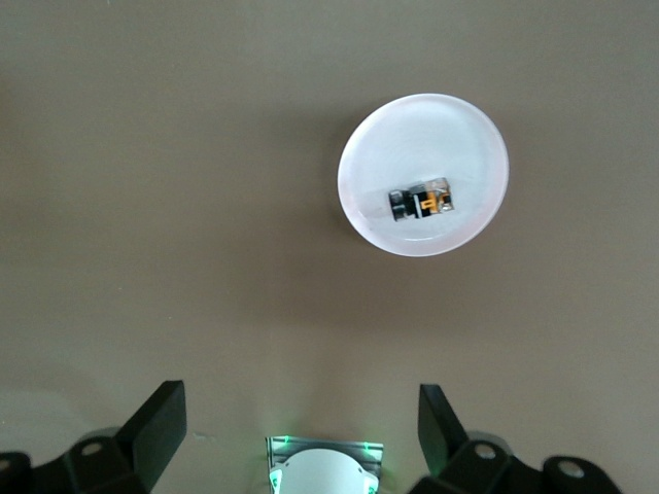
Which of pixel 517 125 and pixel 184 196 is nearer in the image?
pixel 517 125

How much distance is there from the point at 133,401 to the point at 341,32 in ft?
2.055

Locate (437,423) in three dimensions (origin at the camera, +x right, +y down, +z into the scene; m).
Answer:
(0.032, 0.054, 0.122)

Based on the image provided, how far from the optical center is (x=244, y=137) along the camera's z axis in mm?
451

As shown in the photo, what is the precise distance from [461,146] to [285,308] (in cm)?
30.3

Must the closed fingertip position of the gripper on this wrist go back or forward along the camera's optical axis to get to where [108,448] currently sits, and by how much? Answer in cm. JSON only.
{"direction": "back", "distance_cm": 5.7}

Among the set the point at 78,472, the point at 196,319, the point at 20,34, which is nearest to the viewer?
the point at 78,472

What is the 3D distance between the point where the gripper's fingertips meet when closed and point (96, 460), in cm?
8.0

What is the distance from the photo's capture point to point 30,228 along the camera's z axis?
52.1cm

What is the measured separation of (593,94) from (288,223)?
35.8 centimetres

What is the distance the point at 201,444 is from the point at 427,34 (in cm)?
69.5

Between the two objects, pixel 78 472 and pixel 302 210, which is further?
pixel 302 210

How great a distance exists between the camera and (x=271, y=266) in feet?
1.705

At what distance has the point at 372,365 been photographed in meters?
0.579

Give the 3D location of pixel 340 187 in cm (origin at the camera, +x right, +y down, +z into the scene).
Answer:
(0.9, -6.9, 45.5)

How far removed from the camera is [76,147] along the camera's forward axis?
46.9 cm

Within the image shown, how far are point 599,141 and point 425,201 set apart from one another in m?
0.198

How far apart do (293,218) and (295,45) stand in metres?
0.191

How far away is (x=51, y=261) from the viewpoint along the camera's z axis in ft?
1.774

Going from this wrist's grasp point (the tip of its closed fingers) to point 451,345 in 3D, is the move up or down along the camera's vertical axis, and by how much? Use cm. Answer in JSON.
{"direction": "down", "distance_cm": 7.5}

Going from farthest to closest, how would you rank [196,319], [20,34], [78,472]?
[196,319] > [20,34] > [78,472]

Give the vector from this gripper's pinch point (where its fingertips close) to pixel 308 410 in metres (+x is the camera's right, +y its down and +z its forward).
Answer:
(-0.026, 0.195, 0.461)

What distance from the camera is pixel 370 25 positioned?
0.395 meters

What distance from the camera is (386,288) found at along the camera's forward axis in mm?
523

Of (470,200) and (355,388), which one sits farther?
(355,388)

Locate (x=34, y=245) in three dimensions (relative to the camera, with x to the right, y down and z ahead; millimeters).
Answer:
(-401, -4, 531)

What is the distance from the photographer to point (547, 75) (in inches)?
15.85
